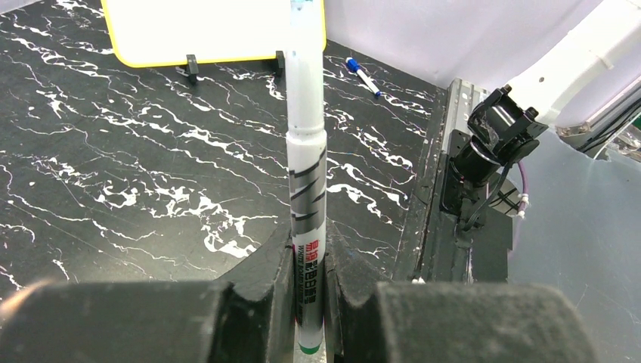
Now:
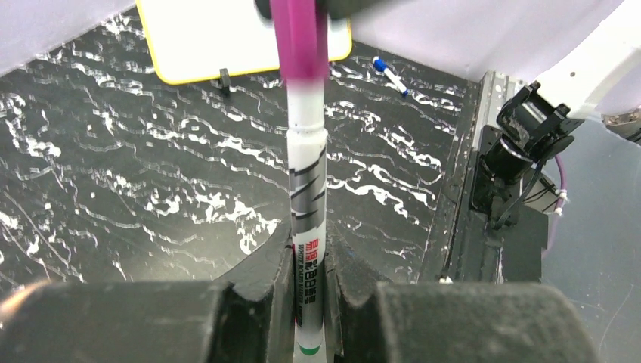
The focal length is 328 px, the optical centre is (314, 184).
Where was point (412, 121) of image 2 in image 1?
[384, 122]
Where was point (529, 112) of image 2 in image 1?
[499, 115]
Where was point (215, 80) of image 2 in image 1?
[181, 66]
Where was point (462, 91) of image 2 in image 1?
[432, 97]
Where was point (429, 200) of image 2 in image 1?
[402, 200]
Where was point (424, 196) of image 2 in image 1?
[396, 196]
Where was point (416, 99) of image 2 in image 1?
[388, 101]
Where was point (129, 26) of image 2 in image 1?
[85, 2]
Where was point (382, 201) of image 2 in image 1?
[356, 200]
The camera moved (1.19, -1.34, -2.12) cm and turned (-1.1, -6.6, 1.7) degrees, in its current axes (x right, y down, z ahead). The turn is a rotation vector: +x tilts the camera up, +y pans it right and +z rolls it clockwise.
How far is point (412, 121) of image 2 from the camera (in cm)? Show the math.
Same point in image 1: (384, 122)
Lens distortion: small
Corrected for the turn = (384, 122) rotated by (1.1, 6.6, -1.7) degrees = (423, 111)
Disparity in x = 423 - 412 = 11 px
Pixels from centre = 423 - 314 = 109 px
Depth = (focal length · move right - pixels from centre · move ahead) / disparity = (328 · 1.19 - 109 · (-2.12)) / 11 = (390.32 - (-231.08)) / 11 = 621.4 / 11 = 56.5 cm
